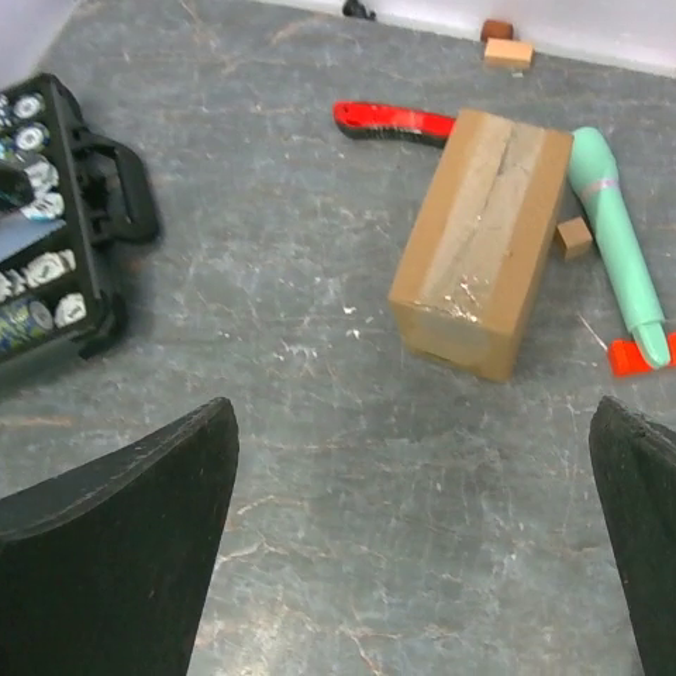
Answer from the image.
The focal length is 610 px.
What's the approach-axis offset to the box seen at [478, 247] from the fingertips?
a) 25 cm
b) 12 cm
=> a
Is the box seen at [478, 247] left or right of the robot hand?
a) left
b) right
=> b
